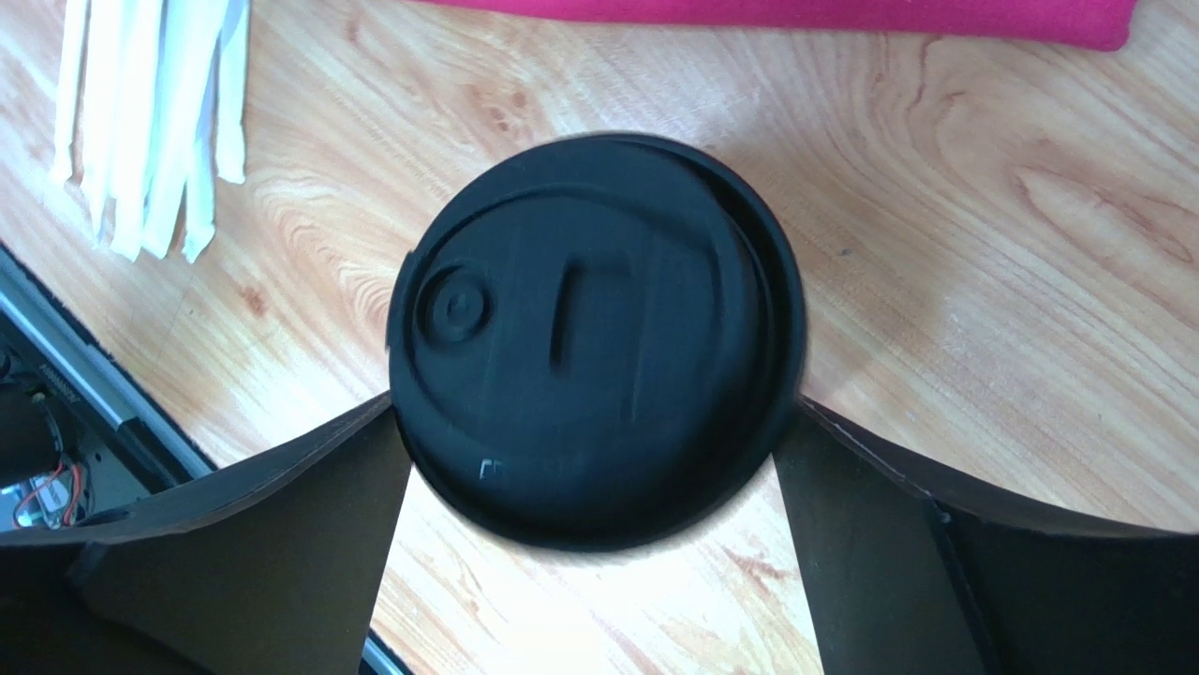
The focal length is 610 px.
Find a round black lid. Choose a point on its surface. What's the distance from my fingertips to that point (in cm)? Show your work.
Where the fingertips would meet: at (589, 405), depth: about 14.9 cm
Round black lid: at (594, 338), depth: about 11.2 cm
Ahead = object depth - fingertip depth = 11.2 - 14.9 = -3.7 cm
Right of the fingertips: about 0.1 cm
Down from the fingertips: about -1.6 cm
Straight-line distance = sqrt(ahead^2 + right^2 + down^2) = sqrt((-3.7)^2 + 0.1^2 + (-1.6)^2) = 4.0 cm
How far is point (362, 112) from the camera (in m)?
0.244
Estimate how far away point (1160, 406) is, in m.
0.168
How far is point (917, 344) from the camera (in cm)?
18.8
